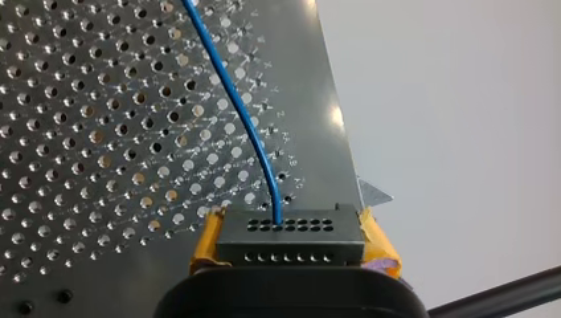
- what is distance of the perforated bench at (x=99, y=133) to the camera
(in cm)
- Roughly 30.6 centimeters.
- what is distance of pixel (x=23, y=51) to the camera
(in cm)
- Roughly 29.2 centimeters.
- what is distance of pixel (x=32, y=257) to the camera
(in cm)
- Roughly 31.1 centimeters.
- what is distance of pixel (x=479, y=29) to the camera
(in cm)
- Roughly 35.9 centimeters.
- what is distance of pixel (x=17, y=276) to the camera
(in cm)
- Roughly 31.2 centimeters.
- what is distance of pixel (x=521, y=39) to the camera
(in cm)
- Roughly 36.6 centimeters.
